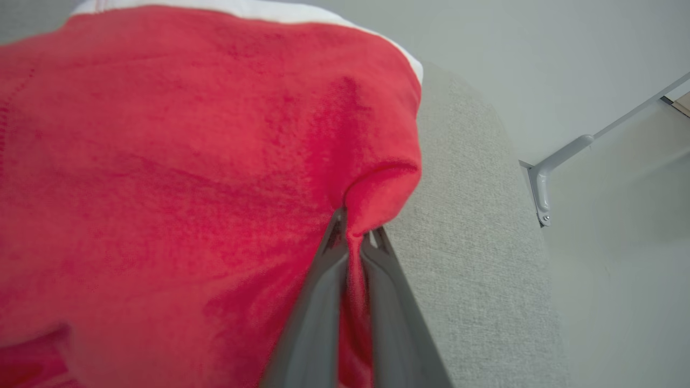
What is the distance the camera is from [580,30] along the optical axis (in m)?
0.492

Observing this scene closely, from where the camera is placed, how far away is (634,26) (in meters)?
0.473

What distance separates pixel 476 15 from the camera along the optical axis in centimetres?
49.6

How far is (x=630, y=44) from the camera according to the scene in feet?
1.630

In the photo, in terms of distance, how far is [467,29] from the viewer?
0.503 m

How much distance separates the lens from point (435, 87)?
299 mm

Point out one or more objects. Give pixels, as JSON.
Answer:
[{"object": "red garment", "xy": [215, 161]}]

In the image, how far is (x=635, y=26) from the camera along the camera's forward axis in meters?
0.474

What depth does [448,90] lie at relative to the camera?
0.304 metres
